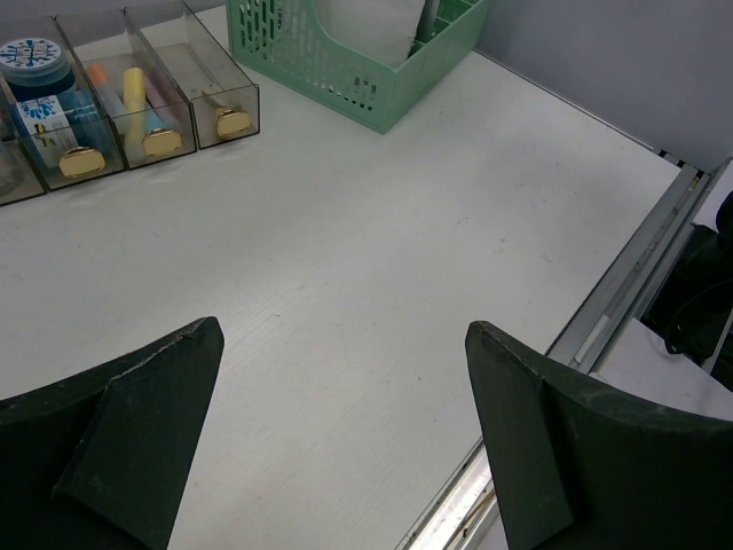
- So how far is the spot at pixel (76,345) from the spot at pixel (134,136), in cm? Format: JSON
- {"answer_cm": 22.2}
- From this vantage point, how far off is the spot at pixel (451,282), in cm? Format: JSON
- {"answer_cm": 46.3}
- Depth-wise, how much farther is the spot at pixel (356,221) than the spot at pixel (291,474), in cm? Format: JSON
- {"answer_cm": 15.3}
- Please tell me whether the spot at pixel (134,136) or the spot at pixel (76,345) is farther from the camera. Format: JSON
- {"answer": "spot at pixel (134,136)"}
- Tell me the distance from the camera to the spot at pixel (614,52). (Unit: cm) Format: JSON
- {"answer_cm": 67.5}
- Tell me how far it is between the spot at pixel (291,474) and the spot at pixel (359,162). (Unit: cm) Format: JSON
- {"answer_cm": 36.2}
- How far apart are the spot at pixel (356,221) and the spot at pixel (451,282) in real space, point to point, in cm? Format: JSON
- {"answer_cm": 12.1}
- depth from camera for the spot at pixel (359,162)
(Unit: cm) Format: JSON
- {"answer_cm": 54.8}
